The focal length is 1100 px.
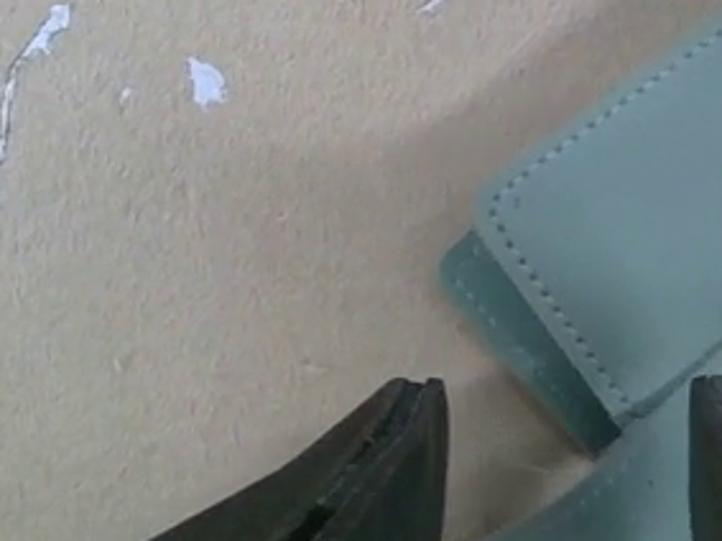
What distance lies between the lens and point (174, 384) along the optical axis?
0.580 ft

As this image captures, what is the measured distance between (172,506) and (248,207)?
47 millimetres

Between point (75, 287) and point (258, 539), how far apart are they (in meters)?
0.089

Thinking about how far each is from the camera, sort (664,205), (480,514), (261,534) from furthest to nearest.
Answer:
(480,514) > (664,205) > (261,534)

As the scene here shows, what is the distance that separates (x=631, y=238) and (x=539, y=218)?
1.4 centimetres

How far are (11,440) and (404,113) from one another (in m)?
0.074

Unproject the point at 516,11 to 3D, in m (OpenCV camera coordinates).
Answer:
(0.025, -0.041, 0.172)

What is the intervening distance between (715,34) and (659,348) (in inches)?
1.95

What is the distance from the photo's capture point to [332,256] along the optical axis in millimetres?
176

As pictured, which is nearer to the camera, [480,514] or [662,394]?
[662,394]

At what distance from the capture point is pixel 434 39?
6.75 inches

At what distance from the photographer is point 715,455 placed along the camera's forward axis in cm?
11.2

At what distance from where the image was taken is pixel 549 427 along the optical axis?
0.184 meters

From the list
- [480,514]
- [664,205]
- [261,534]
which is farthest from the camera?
[480,514]

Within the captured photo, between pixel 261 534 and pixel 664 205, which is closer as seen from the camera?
pixel 261 534

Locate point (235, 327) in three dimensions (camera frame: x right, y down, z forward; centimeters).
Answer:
(-1.8, 0.8, 17.6)

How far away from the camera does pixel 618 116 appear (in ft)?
0.534

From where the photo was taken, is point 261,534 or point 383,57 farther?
point 383,57

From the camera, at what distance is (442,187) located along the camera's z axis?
0.175 m

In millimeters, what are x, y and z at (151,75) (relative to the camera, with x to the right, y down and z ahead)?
(-29, -29, 169)

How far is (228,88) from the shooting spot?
17.0cm

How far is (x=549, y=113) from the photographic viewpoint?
0.175m
